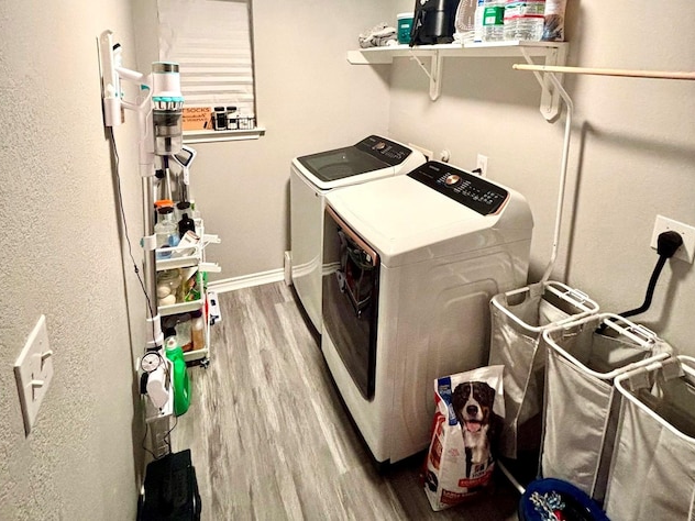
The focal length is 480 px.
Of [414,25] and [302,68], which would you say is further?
[302,68]

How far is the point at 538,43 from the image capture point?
1.66 meters

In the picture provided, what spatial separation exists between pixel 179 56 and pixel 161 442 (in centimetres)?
199

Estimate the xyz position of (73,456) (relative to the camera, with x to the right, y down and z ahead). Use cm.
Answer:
(-47, 33, 82)

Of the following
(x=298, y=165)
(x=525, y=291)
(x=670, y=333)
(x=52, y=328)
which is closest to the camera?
(x=52, y=328)

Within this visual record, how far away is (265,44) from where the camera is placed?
9.01 ft

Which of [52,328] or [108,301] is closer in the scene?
[52,328]

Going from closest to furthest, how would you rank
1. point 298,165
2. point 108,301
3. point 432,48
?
point 108,301
point 432,48
point 298,165

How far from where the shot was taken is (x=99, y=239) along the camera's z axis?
110 cm

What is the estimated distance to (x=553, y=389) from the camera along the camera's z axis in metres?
1.45

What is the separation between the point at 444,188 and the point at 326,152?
1054 millimetres

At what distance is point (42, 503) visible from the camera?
65 cm

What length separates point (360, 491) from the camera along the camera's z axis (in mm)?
1764

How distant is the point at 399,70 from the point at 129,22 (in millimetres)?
1529

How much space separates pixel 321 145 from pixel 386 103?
51 centimetres

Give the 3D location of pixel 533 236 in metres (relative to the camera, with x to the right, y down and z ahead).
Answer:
(0.79, -0.10, 2.03)

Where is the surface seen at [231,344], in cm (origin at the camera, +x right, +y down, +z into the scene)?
(-63, 46, 261)

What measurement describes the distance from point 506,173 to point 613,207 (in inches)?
22.6

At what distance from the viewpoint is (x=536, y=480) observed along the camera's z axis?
149 centimetres

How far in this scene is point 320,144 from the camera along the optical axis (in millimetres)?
3086

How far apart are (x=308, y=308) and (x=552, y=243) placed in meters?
1.36

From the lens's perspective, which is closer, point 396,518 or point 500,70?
point 396,518

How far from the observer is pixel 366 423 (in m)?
1.85
